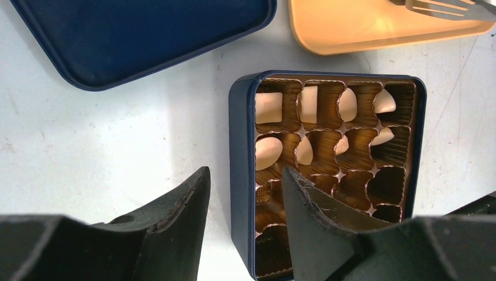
In a left-right mirrored copy of the photo, which side of the dark blue lid at x=110, y=41 is the brown gridded insert at x=362, y=177 on, right or left? left
When the brown gridded insert at x=362, y=177 is pulled away from the dark blue lid at x=110, y=41, which side of the brown gridded insert at x=362, y=177 goes last, right or left? left
In image coordinates where y increases downward, which object has the smaller y value: the brown gridded insert at x=362, y=177 or the dark blue lid at x=110, y=41? the dark blue lid
